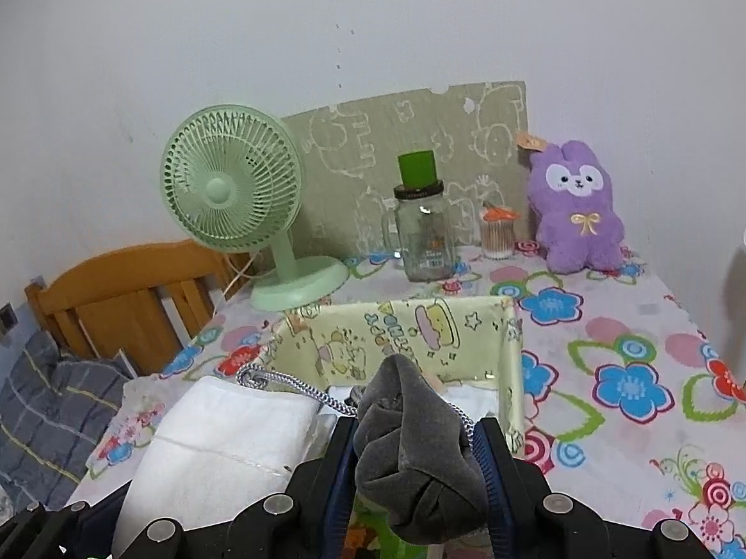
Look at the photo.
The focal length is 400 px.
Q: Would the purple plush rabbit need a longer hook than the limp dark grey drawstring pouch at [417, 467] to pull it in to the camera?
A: Yes
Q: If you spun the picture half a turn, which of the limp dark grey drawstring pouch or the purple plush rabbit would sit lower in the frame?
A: The purple plush rabbit
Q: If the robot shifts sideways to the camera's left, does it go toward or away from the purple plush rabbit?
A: Away from
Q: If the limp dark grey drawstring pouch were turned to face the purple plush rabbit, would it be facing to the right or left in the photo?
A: Right
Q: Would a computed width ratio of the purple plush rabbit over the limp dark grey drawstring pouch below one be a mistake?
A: Yes
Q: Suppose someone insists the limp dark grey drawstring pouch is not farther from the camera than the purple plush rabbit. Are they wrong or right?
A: Right
